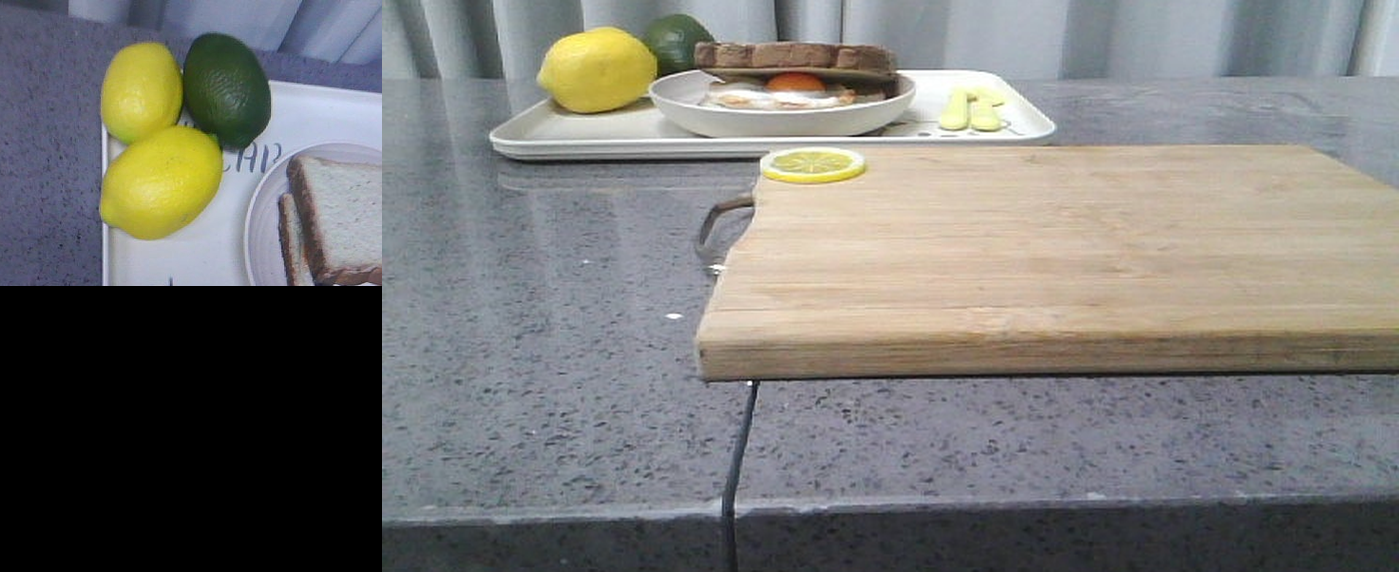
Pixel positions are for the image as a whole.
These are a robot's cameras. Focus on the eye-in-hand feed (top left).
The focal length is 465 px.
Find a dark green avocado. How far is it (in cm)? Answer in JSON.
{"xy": [226, 90], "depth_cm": 32.6}
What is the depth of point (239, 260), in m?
0.344
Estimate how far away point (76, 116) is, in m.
0.354
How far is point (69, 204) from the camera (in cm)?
32.4
